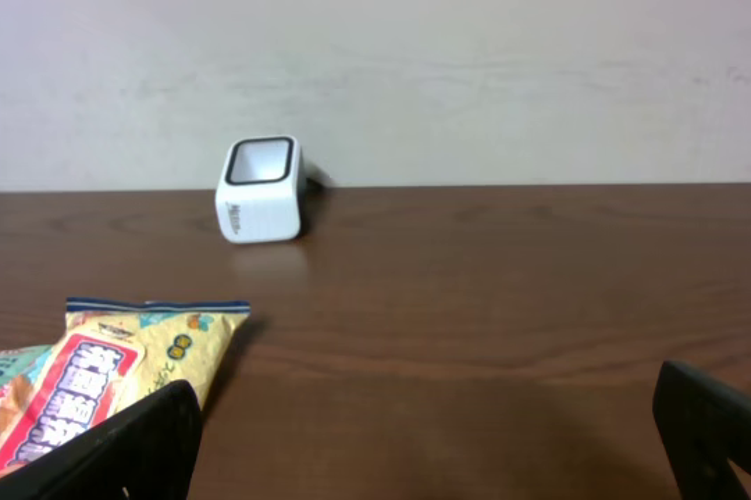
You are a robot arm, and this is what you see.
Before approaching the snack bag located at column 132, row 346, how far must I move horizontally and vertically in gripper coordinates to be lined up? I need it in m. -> The sideways and vertical offset from the gripper's axis to the snack bag located at column 132, row 346 is 0.196 metres to the left and 0.120 metres down.
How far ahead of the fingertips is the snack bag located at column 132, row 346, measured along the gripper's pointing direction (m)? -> That'd be 0.181 metres.
